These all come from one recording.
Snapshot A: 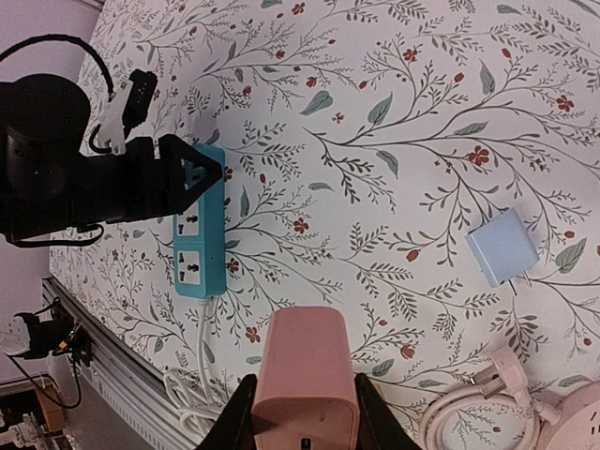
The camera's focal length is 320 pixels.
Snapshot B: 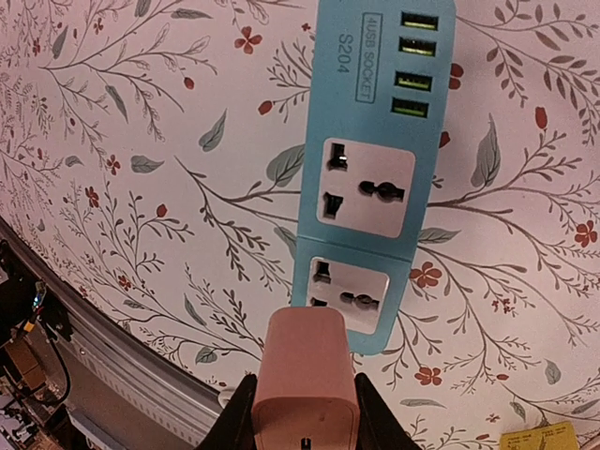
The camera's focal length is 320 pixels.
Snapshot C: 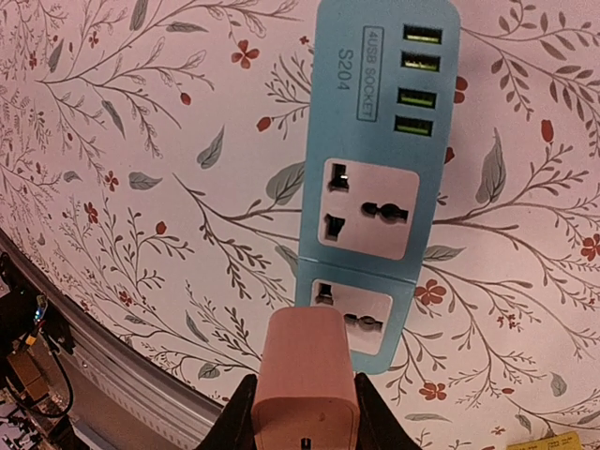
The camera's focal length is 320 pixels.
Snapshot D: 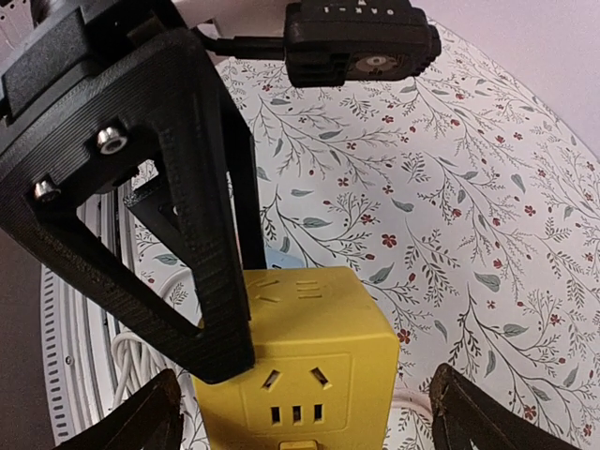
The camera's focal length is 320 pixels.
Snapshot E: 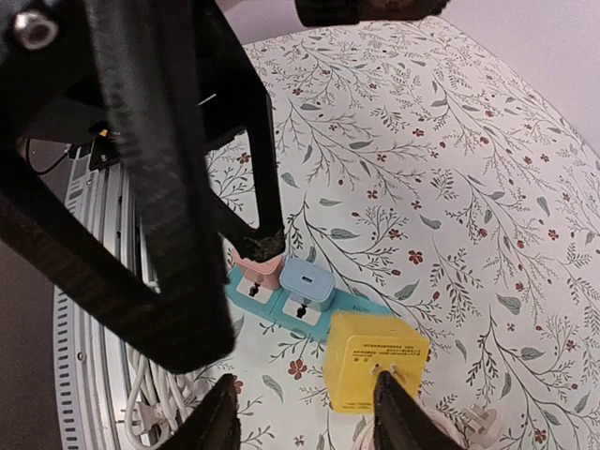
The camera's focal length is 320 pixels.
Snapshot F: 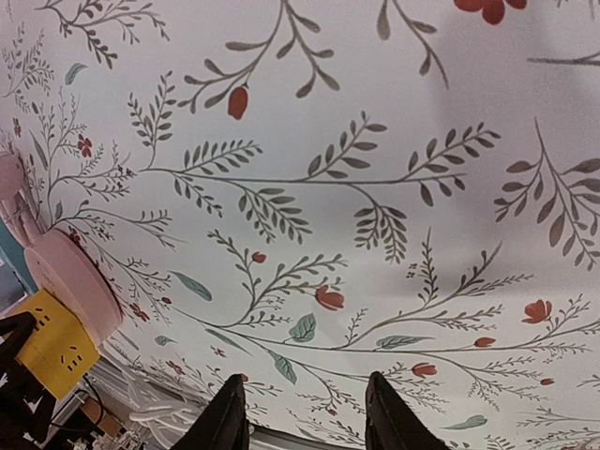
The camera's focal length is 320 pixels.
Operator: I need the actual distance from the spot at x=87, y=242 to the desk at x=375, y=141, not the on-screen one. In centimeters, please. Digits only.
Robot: 19.9
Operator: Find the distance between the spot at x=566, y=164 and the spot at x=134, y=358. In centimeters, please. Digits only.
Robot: 35.0
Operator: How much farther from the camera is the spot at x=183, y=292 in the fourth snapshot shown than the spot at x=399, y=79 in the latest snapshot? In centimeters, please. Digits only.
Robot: 25.1
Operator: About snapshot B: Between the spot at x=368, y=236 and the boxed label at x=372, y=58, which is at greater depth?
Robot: spot at x=368, y=236
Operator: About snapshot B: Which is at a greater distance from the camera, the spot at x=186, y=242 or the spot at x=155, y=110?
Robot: spot at x=186, y=242
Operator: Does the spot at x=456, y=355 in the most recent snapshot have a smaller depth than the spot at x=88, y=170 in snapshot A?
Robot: yes
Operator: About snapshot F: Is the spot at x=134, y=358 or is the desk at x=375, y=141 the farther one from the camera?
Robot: spot at x=134, y=358
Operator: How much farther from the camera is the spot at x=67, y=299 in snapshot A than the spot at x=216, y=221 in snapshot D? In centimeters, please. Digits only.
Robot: 47.8
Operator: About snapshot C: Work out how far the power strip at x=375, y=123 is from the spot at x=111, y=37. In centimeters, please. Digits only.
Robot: 18.2
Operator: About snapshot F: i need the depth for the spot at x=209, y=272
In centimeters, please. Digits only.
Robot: 14.5
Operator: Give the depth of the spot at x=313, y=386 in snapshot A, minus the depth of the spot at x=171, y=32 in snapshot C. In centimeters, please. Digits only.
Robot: -7.4
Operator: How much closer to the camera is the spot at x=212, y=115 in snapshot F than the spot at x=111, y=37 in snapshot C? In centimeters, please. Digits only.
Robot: 5.7
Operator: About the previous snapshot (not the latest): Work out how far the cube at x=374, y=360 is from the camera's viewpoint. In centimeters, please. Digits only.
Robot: 19.1
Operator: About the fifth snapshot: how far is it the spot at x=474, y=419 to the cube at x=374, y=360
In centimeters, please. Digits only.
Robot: 15.7
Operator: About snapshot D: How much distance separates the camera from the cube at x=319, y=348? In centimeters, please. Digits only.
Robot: 7.9
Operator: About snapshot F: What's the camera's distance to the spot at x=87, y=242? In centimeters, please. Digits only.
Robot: 18.7
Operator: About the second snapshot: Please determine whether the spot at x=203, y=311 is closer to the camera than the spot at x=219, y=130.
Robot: no
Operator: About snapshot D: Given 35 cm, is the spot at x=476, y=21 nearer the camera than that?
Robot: no
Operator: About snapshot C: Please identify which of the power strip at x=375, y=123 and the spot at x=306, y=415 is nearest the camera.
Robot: spot at x=306, y=415
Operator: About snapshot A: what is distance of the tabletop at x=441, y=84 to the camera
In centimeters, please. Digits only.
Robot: 23.0
